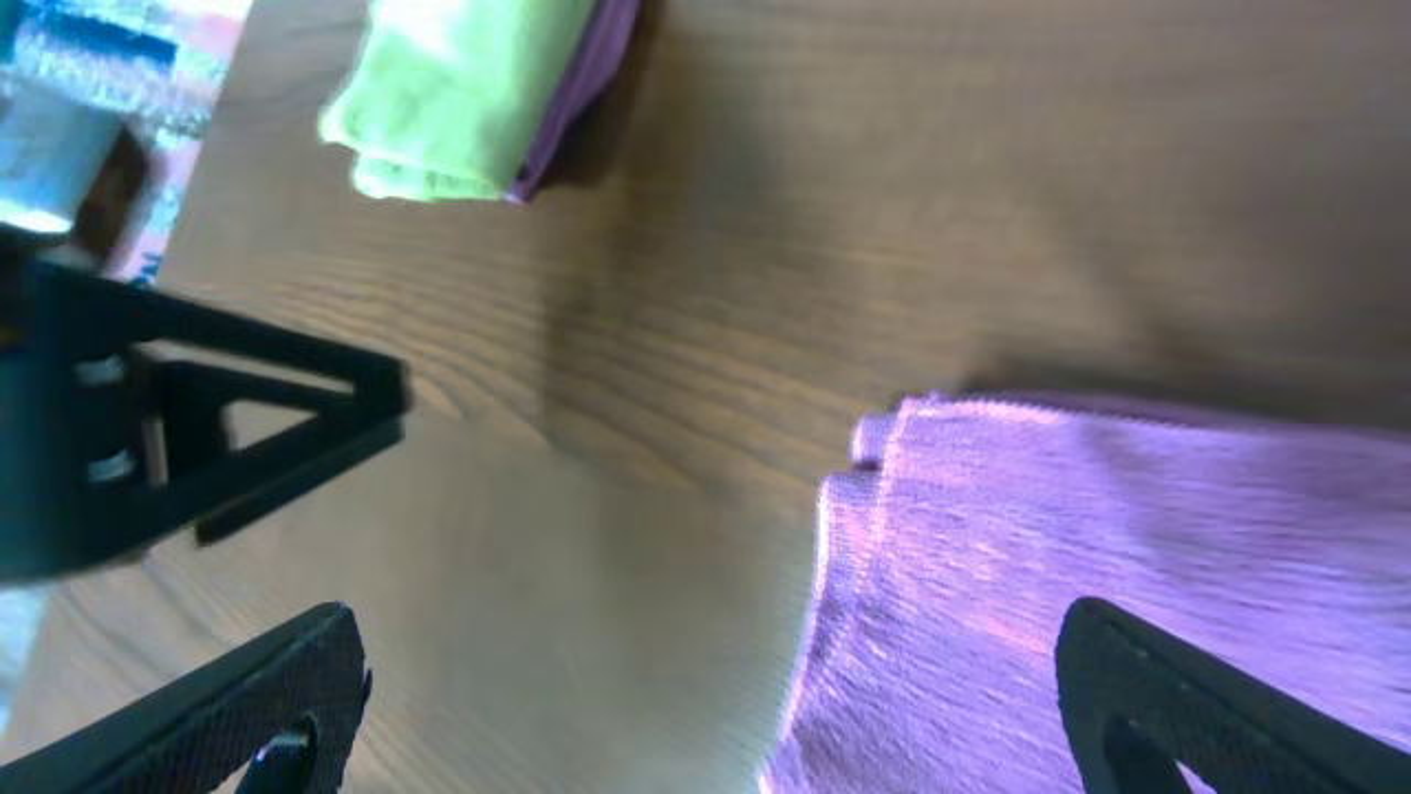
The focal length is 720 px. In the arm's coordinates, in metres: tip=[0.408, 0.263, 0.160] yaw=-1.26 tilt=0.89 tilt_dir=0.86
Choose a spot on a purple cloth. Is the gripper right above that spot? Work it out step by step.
Purple cloth: pixel (1021, 503)
Going straight down, the gripper lands at: (945, 632)
Offset right in the image ≈ 0.024 m
Offset up in the image ≈ 0.033 m
Image right, in the arm's axes = (cos(yaw), sin(yaw)) = (cos(-1.26), sin(-1.26)) = (0.306, -0.952)
Image up, in the arm's axes = (-sin(yaw), cos(yaw)) = (0.952, 0.306)
Move = offset right * image right + offset up * image up = 0.024 * (0.306, -0.952) + 0.033 * (0.952, 0.306) = (0.039, -0.013) m
Goal = tip + move = (0.408, 0.263) + (0.039, -0.013) = (0.447, 0.250) m
Distance to move = sqrt(0.039^2 + (-0.013)^2) = 0.041 m
Lined up (within 0.02 m)? 0.041 >= 0.02, so no
